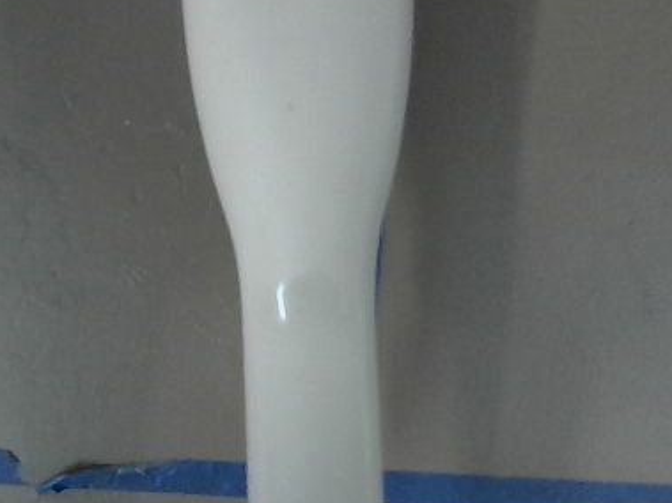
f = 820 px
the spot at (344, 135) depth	13.6 centimetres.
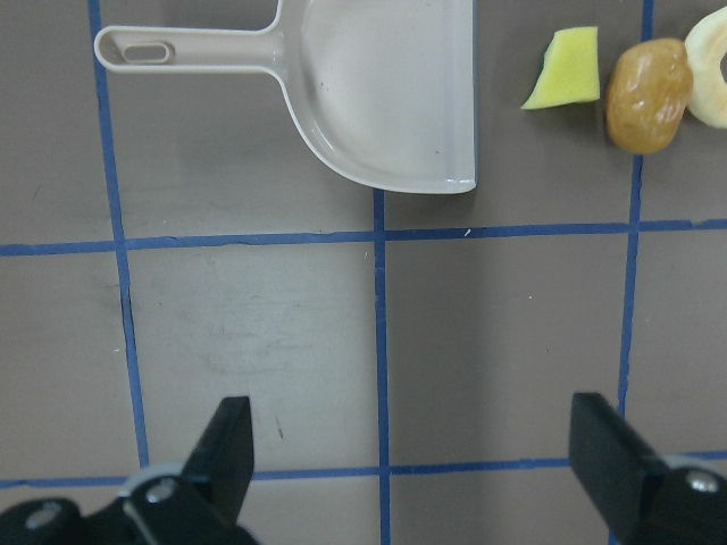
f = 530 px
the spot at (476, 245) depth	50.2 centimetres.
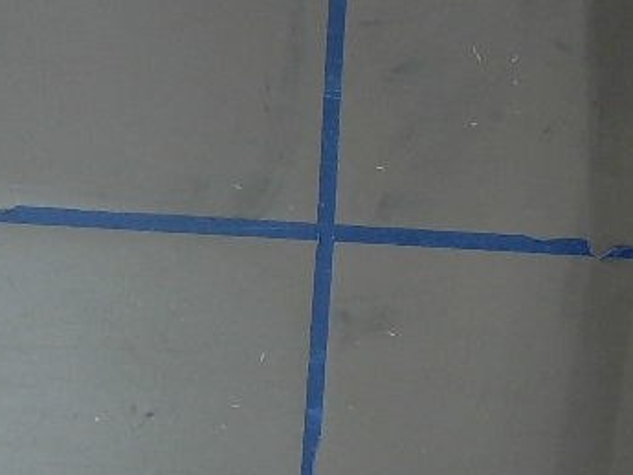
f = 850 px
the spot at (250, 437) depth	48.9 centimetres.
